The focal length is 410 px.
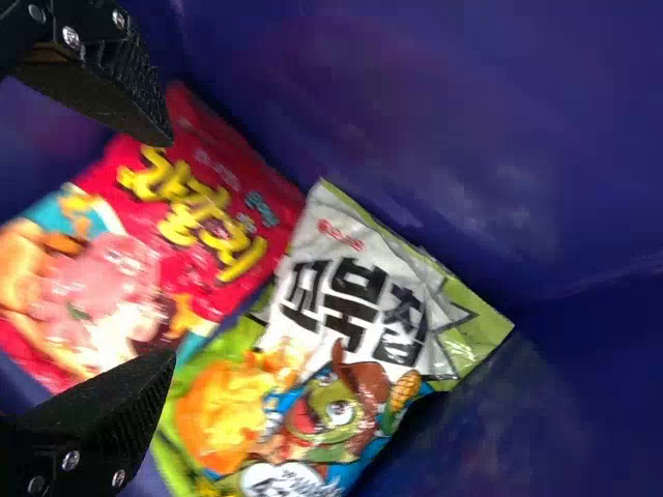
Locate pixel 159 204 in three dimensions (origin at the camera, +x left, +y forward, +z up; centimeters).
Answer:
(12.7, 29.1, 3.0)

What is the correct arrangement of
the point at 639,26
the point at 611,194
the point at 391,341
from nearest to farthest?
the point at 639,26, the point at 611,194, the point at 391,341

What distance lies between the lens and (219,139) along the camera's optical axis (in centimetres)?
32.2

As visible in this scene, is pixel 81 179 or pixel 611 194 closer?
pixel 611 194

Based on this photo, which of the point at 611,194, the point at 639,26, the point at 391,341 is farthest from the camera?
the point at 391,341

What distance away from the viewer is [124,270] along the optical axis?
0.905 ft

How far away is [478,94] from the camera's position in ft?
0.605

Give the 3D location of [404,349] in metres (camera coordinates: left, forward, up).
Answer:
(-0.041, 0.248, -0.063)

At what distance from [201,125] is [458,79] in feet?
0.703

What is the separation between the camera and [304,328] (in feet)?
0.910

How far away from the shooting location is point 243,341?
11.99 inches

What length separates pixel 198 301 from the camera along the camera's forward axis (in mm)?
295

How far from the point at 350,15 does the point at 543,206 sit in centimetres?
13.5

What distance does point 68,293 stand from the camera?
26.8 cm

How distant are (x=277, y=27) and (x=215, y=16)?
6.1 centimetres

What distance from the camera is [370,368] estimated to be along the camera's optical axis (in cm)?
25.1

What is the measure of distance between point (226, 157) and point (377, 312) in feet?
0.550

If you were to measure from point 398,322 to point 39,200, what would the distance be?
286 millimetres

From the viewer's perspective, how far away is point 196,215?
295mm

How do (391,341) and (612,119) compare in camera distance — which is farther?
(391,341)

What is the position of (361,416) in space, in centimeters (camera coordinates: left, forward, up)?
(-1.5, 25.3, -10.6)

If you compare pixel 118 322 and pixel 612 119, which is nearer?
pixel 612 119

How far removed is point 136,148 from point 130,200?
0.046 metres
